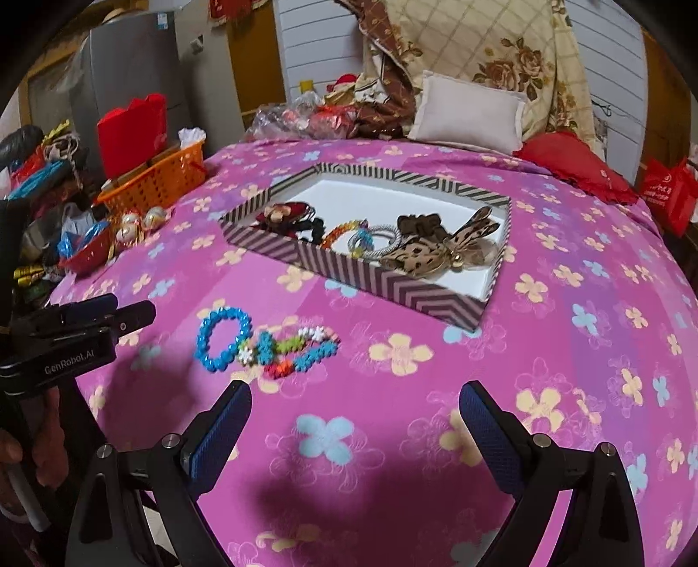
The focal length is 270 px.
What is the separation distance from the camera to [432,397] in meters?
0.173

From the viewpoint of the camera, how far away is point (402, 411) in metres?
0.169

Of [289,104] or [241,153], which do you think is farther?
[289,104]

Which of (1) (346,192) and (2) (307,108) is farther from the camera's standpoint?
(2) (307,108)

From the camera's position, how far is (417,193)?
0.377 metres

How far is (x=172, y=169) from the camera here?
0.487 metres

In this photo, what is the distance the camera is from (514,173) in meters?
0.483

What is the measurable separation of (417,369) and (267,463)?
124mm

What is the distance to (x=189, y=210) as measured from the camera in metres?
0.453

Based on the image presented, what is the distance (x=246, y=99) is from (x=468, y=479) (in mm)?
1750

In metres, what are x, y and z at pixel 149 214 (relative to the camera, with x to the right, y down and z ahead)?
(-0.406, -0.192, 0.405)

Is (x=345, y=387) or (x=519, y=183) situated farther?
(x=519, y=183)

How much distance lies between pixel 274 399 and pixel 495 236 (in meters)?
0.309

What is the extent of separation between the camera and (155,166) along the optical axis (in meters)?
0.428

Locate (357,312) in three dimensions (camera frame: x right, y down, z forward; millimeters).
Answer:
(6, 3, 233)

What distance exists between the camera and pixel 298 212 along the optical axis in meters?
0.352

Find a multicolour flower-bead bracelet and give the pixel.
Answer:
(297,351)

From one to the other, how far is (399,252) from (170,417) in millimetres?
258
